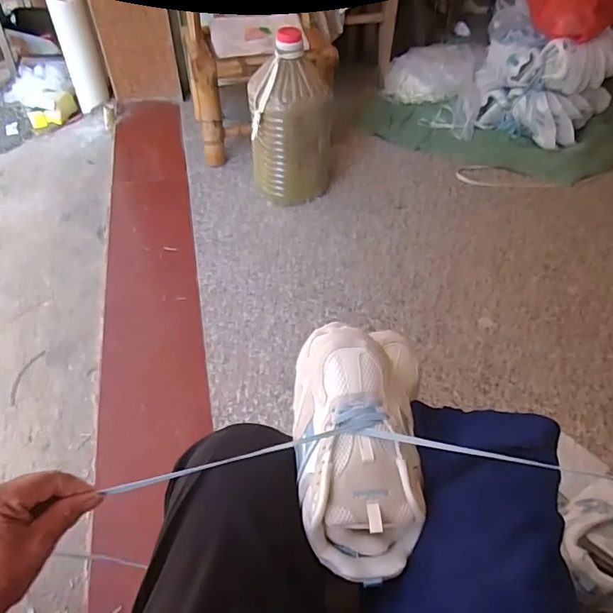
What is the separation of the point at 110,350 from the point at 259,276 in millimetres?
369

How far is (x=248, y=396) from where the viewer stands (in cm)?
98.6

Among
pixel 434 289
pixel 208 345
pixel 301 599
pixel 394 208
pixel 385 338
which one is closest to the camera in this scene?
pixel 301 599

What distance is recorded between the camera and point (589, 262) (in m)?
1.225

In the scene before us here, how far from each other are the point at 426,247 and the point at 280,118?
474 mm

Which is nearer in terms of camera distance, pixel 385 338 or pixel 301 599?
pixel 301 599

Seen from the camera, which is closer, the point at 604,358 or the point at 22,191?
the point at 604,358

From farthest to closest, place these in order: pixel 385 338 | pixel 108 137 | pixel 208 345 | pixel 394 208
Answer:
1. pixel 108 137
2. pixel 394 208
3. pixel 208 345
4. pixel 385 338

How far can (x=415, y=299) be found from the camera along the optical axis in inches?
45.08

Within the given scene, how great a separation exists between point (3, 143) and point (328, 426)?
1624mm

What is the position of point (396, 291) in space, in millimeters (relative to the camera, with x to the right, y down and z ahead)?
(208, -35, 1156)

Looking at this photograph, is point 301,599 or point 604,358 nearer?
point 301,599

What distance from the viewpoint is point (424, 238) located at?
4.177ft

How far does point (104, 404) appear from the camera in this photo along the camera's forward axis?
0.960m

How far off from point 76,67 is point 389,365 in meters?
1.514

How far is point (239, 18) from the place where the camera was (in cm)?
135.4

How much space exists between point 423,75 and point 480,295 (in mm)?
836

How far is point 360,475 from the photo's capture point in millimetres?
431

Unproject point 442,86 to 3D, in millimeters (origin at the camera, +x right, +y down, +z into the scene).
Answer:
(434, -701, 1589)

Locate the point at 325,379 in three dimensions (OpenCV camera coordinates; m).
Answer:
(0.018, 0.072, 0.489)

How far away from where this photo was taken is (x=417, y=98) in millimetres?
1634

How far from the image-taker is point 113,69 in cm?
150.2

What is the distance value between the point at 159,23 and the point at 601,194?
1.349 meters
